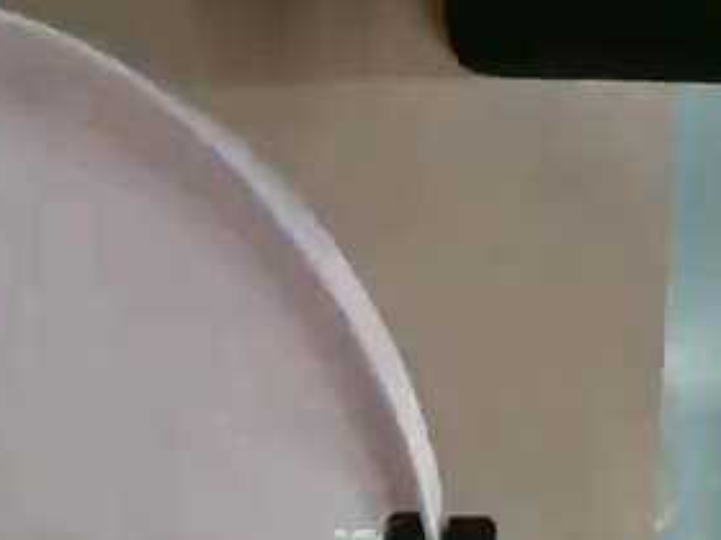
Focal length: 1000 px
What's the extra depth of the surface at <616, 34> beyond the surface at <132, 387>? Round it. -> 33 cm.
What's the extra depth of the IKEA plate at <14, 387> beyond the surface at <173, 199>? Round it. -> 3 cm.
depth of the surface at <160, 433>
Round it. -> 18 cm.
